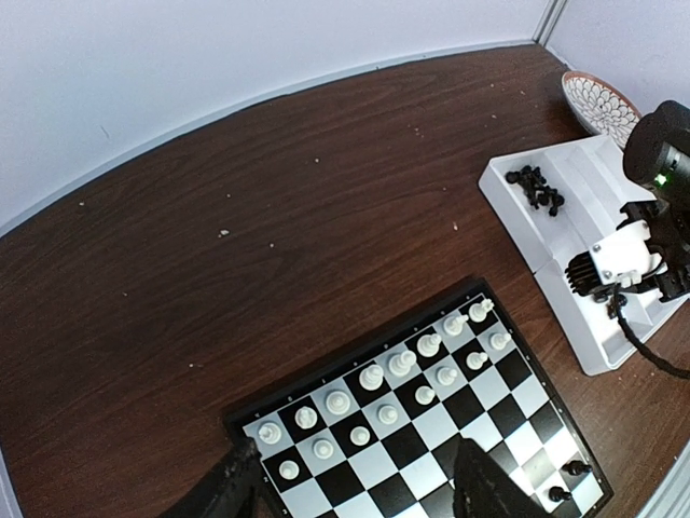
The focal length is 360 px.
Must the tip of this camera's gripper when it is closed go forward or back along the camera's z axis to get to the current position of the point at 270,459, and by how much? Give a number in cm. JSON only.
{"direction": "forward", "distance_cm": 17.3}

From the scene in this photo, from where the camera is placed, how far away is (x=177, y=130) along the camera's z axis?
1.408 feet

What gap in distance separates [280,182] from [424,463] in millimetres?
323

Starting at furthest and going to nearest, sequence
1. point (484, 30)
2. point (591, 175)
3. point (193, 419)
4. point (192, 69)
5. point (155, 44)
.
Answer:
1. point (484, 30)
2. point (591, 175)
3. point (192, 69)
4. point (155, 44)
5. point (193, 419)

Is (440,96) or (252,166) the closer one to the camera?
(252,166)

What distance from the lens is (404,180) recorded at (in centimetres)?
41.4

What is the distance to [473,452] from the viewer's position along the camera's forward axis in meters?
0.080

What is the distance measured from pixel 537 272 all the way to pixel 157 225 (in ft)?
1.396

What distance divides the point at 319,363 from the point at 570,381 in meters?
0.264

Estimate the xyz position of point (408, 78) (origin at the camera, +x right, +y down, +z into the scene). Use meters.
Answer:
(0.083, -0.294, 0.502)

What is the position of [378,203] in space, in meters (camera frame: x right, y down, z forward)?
(0.027, -0.073, 0.397)

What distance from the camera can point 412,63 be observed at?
524 mm

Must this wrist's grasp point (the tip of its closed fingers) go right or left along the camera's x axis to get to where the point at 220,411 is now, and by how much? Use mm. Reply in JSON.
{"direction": "left", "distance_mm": 121}

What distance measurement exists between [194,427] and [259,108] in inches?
15.61

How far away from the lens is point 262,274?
0.350m

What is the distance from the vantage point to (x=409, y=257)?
37.2 cm

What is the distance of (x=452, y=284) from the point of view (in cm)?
36.3

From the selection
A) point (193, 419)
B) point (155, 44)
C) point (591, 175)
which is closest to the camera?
point (193, 419)

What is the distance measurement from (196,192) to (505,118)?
1.458 feet

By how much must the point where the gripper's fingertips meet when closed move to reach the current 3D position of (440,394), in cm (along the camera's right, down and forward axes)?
(7.4, 5.6, 20.6)

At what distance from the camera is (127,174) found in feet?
1.280

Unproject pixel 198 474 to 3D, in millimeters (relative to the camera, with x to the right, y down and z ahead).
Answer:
(-137, 180, 266)

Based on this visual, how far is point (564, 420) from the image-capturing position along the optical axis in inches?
11.61

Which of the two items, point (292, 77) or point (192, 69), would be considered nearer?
point (192, 69)

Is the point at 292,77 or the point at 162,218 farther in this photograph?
the point at 292,77

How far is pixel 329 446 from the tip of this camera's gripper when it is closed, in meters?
0.201

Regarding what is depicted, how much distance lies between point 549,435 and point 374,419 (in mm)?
172
